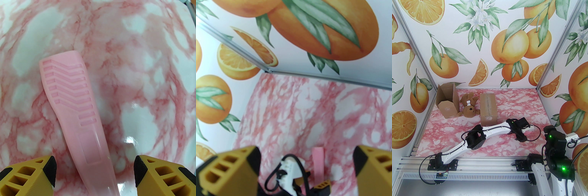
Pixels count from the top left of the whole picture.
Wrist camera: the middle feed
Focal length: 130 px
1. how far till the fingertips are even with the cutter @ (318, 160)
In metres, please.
0.137 metres
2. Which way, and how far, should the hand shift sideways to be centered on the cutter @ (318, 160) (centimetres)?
right 3.0 centimetres
